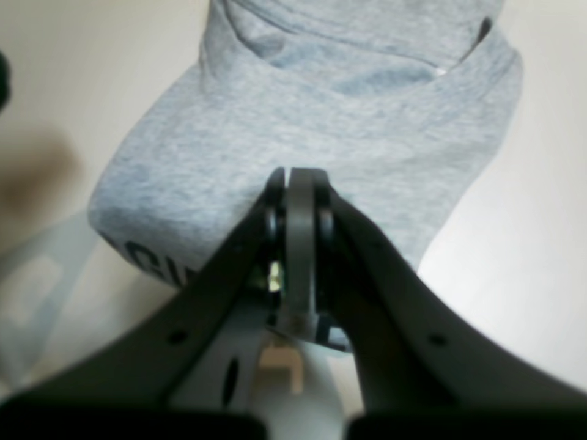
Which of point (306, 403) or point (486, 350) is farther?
point (306, 403)

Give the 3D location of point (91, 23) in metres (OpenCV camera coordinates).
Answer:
(-0.141, -0.138, 0.239)

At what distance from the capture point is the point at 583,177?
0.166m

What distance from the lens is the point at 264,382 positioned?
0.561 feet

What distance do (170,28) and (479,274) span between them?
0.243 m

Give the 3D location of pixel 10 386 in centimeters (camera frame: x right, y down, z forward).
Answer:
(-16.2, 9.5, 19.6)

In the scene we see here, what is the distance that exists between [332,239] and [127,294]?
0.506 feet

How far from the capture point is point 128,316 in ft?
0.630

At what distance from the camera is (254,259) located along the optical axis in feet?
0.259

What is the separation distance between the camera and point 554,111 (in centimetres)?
17.5

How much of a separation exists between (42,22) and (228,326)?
0.976 feet

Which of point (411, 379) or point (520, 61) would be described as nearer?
point (411, 379)

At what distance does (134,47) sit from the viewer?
0.228 m

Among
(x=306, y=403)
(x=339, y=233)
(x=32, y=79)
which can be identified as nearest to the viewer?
(x=339, y=233)

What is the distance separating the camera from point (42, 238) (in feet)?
0.699

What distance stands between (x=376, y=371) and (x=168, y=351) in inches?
1.66

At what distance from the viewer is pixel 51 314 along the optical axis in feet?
0.661

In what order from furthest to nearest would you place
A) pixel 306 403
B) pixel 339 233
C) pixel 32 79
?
pixel 32 79
pixel 306 403
pixel 339 233

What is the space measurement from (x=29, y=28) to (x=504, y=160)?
33.0cm

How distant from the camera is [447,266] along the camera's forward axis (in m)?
0.168

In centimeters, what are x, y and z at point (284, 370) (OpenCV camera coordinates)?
(-0.5, 7.7, 17.1)

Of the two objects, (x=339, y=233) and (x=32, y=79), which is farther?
(x=32, y=79)

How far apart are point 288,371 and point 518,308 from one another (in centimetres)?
11.7
